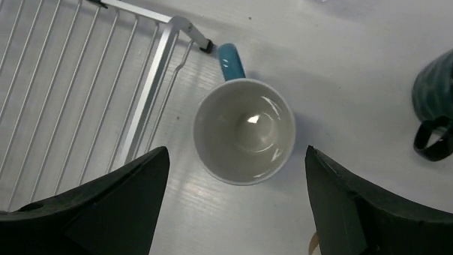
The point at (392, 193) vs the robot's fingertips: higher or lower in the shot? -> lower
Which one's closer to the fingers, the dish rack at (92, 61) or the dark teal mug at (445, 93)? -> the dark teal mug
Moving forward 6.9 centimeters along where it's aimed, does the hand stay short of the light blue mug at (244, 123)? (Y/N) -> Y
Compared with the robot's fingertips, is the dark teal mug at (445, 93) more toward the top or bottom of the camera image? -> top
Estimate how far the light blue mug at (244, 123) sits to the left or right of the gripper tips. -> 0.2 centimeters right
